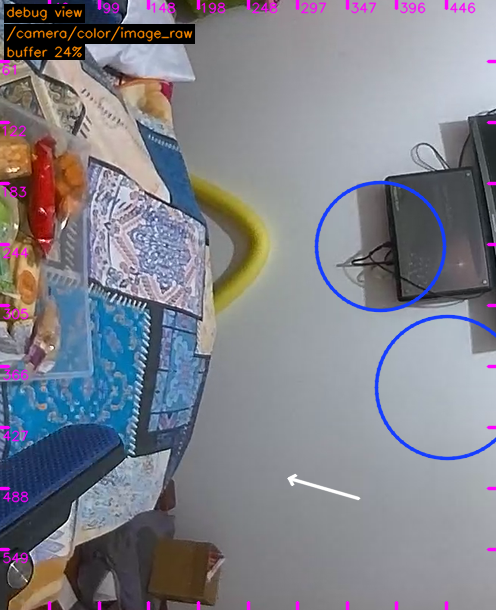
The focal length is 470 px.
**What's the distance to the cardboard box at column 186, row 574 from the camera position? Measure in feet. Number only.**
4.0

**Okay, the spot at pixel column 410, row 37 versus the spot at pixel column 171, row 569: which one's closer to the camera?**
spot at pixel column 171, row 569

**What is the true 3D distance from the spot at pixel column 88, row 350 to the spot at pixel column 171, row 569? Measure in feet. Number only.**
3.6

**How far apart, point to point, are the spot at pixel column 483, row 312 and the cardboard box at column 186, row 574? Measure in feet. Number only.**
3.9

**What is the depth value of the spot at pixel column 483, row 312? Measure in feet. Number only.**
4.3

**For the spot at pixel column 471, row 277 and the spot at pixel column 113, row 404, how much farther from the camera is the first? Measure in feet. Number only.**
2.2

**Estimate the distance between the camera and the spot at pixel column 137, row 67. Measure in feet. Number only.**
3.1

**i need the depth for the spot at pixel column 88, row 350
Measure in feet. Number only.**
1.5

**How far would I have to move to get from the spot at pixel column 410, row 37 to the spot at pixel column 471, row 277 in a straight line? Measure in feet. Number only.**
3.0

